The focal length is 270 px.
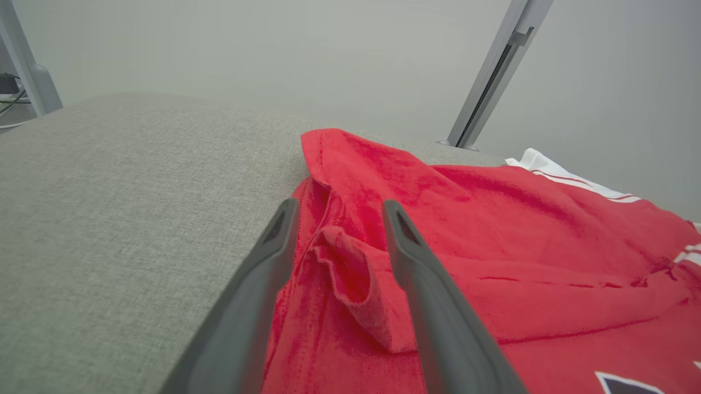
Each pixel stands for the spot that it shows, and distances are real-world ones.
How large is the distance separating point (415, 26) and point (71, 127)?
0.529 m

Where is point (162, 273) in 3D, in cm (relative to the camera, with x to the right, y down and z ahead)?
(-9.9, 4.4, 14.0)

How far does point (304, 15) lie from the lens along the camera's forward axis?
503mm

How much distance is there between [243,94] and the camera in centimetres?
61.6

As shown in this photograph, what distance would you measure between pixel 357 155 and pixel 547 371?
0.586 ft

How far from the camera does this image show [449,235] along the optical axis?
197 mm

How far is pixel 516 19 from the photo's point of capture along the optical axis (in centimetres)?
48.7

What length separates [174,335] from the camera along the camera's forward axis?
120 mm

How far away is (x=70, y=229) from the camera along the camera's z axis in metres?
0.151

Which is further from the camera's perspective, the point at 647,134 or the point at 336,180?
the point at 647,134

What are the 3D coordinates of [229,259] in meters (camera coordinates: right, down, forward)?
(-0.069, 0.040, 0.154)

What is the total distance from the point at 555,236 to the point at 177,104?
40.0 centimetres

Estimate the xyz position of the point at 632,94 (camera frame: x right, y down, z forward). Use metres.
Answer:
(0.599, -0.203, 0.543)

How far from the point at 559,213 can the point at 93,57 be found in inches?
35.87

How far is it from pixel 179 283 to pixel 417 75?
0.556 meters

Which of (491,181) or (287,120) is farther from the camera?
(287,120)

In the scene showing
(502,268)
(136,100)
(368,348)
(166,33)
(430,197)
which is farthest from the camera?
(166,33)

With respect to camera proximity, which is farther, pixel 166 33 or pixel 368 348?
pixel 166 33

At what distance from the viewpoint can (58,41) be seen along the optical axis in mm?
571

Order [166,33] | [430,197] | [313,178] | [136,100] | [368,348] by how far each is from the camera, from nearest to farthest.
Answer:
[368,348], [313,178], [430,197], [136,100], [166,33]

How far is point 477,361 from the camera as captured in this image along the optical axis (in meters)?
0.056

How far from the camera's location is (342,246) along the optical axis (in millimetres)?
146

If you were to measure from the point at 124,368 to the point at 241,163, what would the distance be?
0.155 metres
